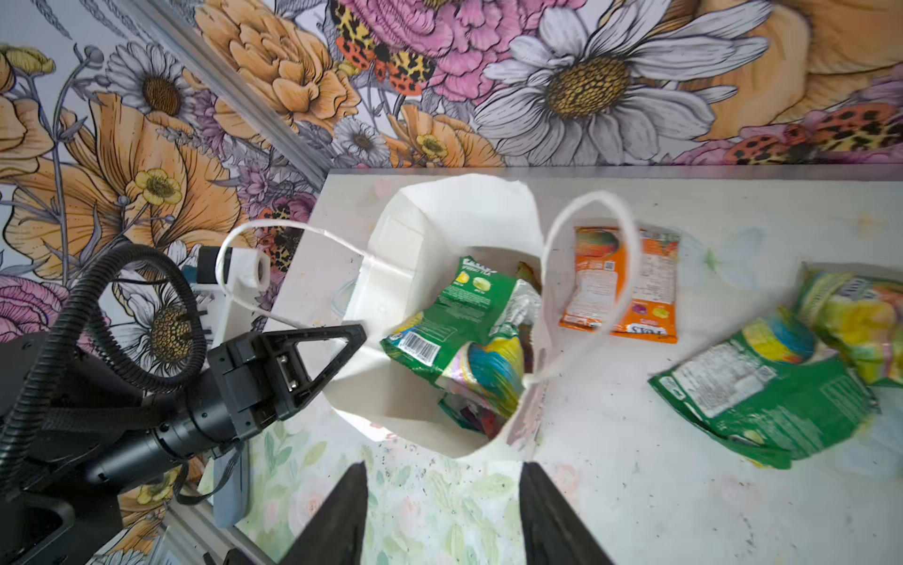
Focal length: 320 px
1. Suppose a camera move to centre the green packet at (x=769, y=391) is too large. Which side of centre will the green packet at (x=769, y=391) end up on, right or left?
Left
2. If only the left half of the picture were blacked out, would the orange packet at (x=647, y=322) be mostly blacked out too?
No
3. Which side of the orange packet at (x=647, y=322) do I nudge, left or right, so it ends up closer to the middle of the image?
Right
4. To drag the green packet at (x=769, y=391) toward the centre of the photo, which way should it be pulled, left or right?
Left
